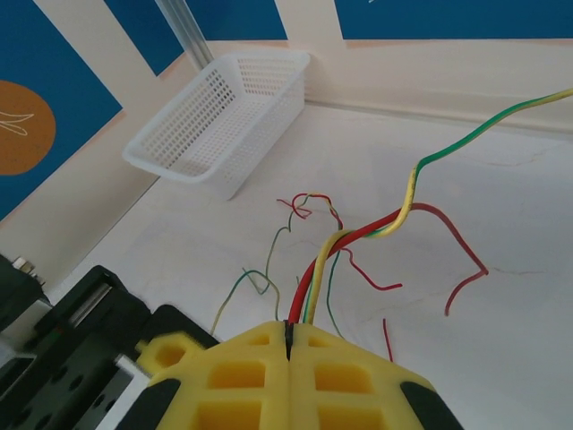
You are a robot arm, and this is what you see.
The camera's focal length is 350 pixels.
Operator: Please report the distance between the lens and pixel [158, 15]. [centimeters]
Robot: 75.2
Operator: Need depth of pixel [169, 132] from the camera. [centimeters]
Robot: 74.1
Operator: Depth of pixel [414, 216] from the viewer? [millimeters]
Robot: 496
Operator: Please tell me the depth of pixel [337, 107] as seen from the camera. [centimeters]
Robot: 71.1
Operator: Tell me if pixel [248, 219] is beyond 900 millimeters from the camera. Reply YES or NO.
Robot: NO
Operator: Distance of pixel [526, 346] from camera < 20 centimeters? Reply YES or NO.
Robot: NO
